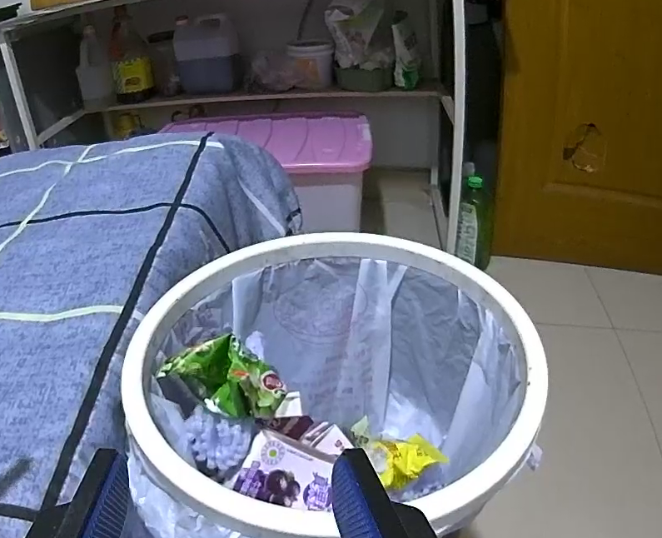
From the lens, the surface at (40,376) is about 0.262 m away.
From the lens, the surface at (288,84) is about 1.268 m away.
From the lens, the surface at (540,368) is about 0.264 m away.
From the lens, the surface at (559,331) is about 1.085 m away.
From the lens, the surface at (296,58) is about 1.235 m away.
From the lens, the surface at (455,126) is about 1.023 m away.
